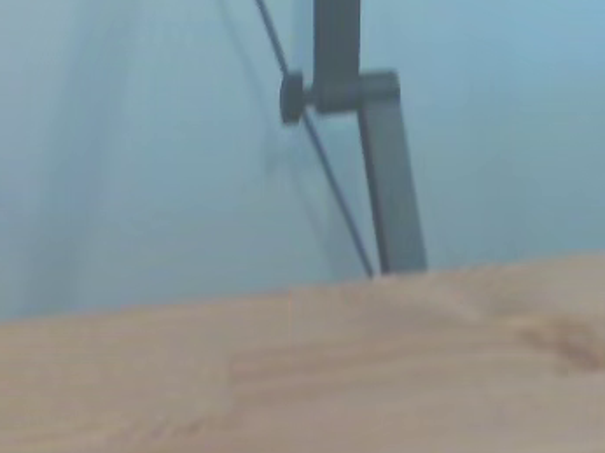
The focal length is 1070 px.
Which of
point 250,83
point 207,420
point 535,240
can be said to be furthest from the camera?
point 535,240

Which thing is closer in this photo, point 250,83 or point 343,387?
point 343,387

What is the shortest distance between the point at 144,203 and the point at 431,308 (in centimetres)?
36.4

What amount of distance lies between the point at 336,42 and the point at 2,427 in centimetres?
30.8

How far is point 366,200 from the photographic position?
2.978ft

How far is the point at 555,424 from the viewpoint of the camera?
0.500m

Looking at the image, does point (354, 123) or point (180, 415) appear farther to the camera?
point (354, 123)

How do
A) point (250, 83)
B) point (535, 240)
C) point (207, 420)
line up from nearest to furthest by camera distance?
point (207, 420) < point (250, 83) < point (535, 240)

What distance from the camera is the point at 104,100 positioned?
0.794 metres

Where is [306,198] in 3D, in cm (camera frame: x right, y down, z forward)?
(0.4, -2.4, 90.4)

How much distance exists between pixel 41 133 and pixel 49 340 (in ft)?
1.019

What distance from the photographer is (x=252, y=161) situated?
0.864 m

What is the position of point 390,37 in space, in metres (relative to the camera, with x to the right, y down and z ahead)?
(0.069, -0.148, 0.829)

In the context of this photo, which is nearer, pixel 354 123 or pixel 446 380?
pixel 446 380

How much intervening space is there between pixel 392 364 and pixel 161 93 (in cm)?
36.0

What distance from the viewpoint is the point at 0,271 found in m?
0.854

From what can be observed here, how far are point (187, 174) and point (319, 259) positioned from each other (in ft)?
0.521

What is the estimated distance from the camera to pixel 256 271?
3.062ft

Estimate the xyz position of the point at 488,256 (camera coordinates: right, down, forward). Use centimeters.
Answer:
(17.4, 2.8, 100.3)

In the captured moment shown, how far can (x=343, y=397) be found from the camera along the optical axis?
0.502 m

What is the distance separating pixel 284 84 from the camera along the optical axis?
676 millimetres

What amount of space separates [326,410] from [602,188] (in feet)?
1.891

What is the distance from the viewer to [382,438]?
1.594ft
